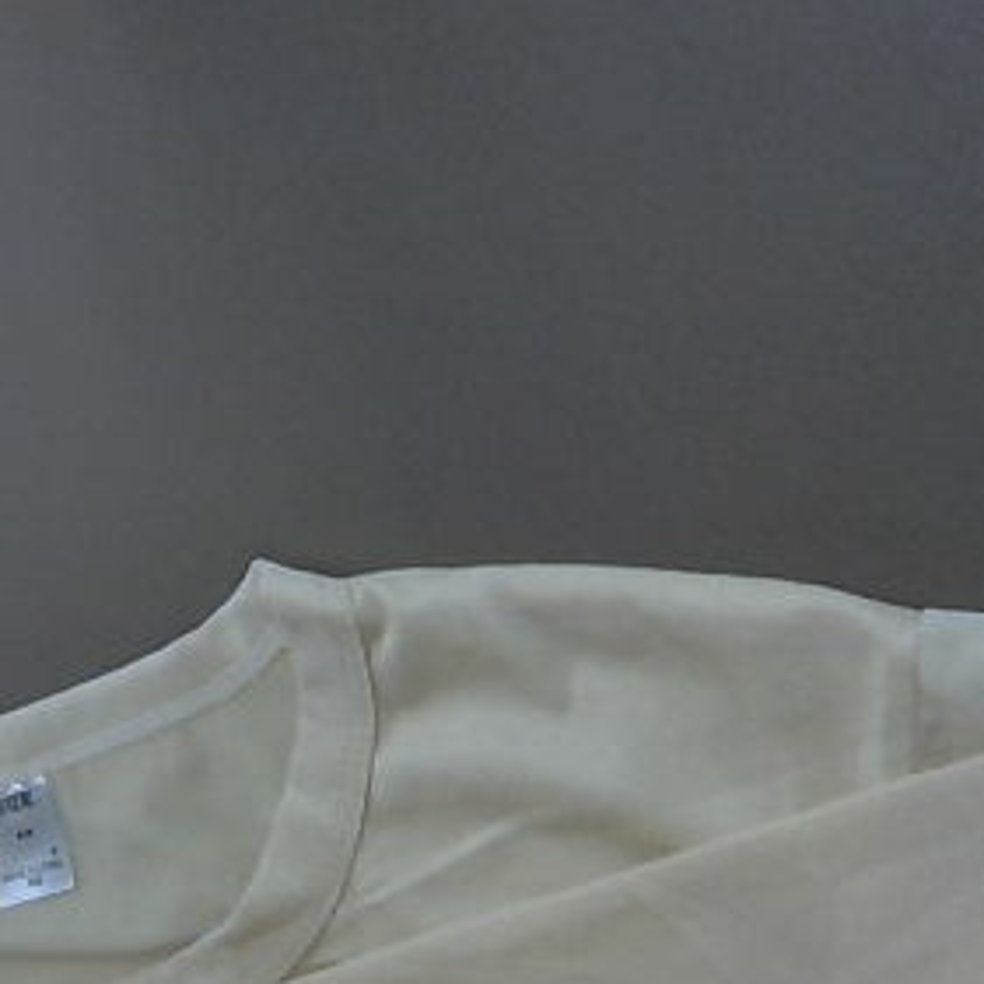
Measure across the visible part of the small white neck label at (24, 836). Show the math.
True size ≈ 2.6 cm
Edge pixels: (14, 781), (37, 898)
Apparent size = √((37 - 14)² + (898 - 781)²) = 119 px
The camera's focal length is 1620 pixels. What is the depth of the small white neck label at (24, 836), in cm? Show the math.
Depth = focal length × true size / apparent size = 1620 × 2.6 / 119 = 35.4 cm
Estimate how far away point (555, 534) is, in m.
0.320
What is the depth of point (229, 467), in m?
0.344
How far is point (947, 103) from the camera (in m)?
0.296
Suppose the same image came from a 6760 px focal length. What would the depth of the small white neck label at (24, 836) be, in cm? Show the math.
Depth = focal length × true size / apparent size = 6760 × 2.6 / 119 = 147.7 cm
